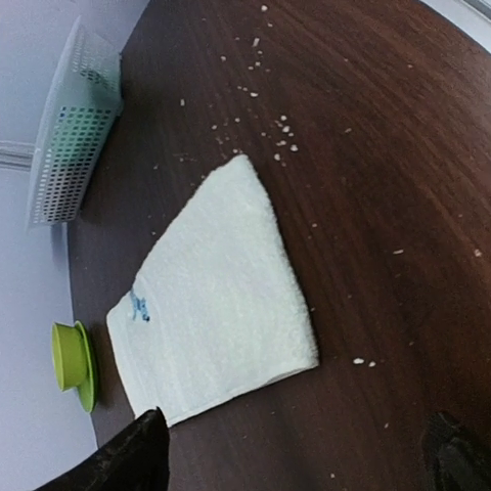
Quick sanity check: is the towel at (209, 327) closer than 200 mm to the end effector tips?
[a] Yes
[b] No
[a] Yes
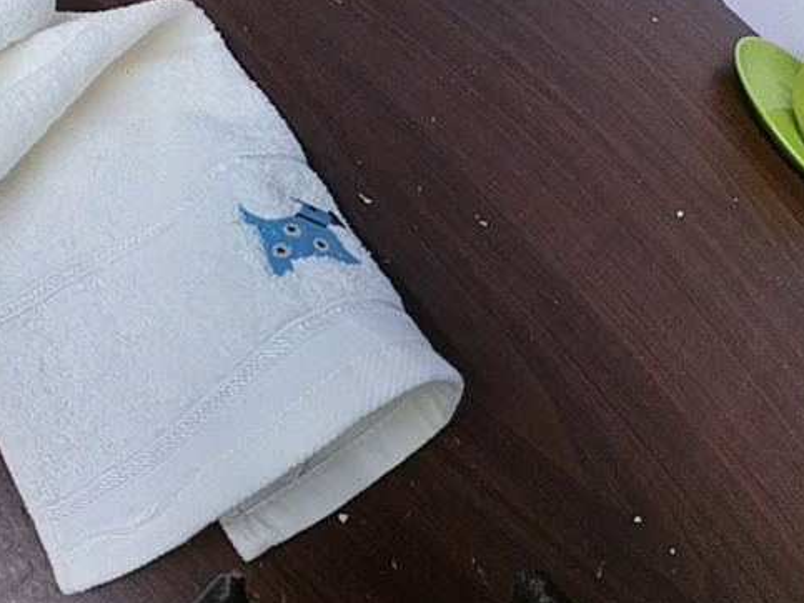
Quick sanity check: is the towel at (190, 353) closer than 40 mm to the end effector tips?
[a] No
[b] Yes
[a] No
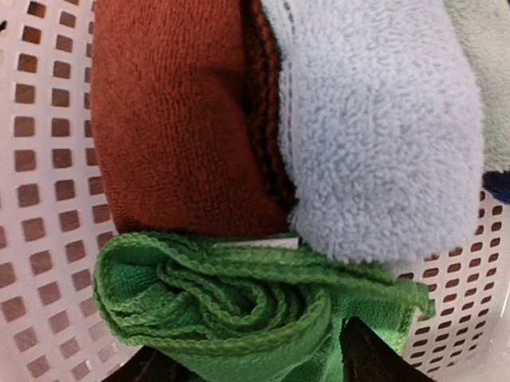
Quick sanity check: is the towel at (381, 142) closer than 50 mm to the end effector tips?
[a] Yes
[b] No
[b] No
